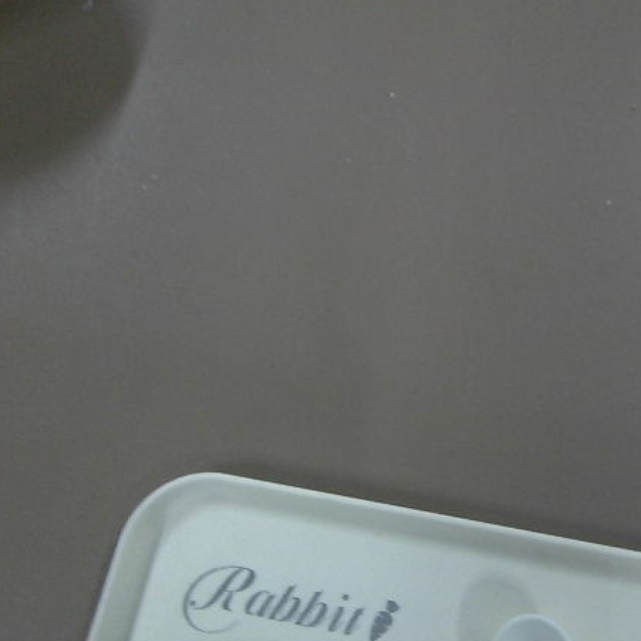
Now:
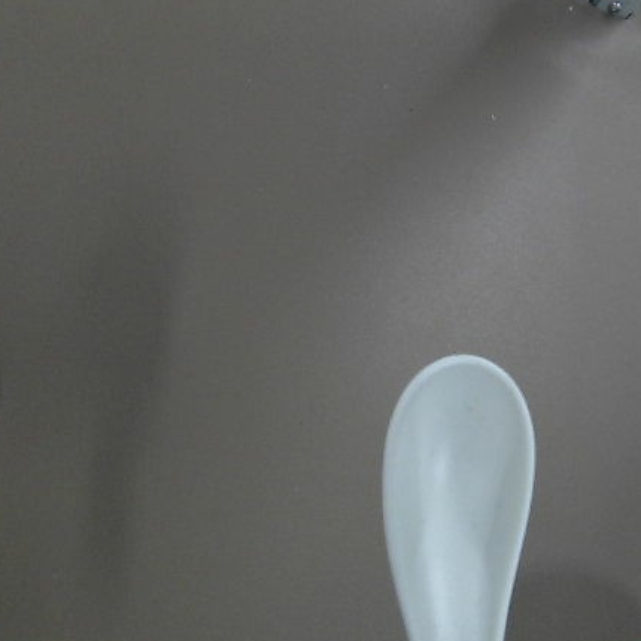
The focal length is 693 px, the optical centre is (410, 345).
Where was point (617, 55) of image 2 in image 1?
out of view
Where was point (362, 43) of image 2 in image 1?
out of view
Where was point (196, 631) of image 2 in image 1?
out of view
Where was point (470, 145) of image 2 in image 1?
out of view
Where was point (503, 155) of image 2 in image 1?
out of view
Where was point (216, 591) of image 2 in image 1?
out of view
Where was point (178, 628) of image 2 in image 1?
out of view
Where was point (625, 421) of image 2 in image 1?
out of view
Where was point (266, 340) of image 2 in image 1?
out of view
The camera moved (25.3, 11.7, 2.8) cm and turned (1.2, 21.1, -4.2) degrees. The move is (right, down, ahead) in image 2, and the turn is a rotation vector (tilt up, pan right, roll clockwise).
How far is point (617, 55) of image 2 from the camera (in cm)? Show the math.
In image 1: out of view, so can't triangulate
Depth ≈ 50.2 cm
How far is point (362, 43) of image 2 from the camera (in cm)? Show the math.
In image 1: out of view, so can't triangulate
Depth ≈ 42.4 cm
